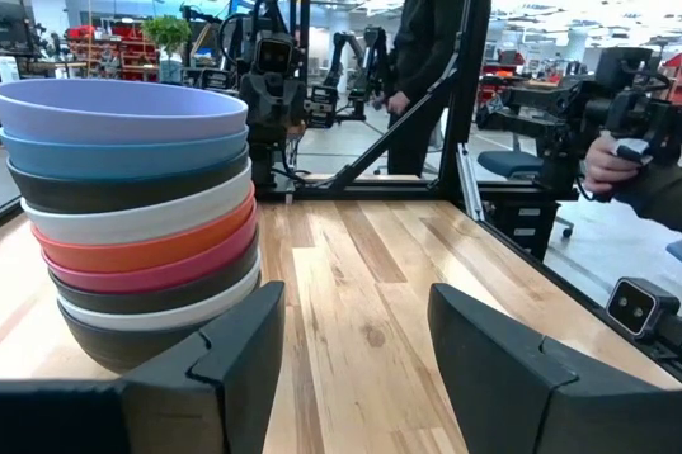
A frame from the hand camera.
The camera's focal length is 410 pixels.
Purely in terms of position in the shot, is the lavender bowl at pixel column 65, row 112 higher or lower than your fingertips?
higher
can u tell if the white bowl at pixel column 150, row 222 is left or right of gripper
left
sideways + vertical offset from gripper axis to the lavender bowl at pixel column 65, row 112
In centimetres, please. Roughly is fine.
left 14 centimeters, then up 4 centimeters
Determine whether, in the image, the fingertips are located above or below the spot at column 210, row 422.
above
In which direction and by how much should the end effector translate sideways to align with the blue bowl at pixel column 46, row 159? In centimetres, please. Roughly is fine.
left 15 centimeters
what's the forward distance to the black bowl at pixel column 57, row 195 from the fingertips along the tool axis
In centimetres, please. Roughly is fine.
11 centimeters
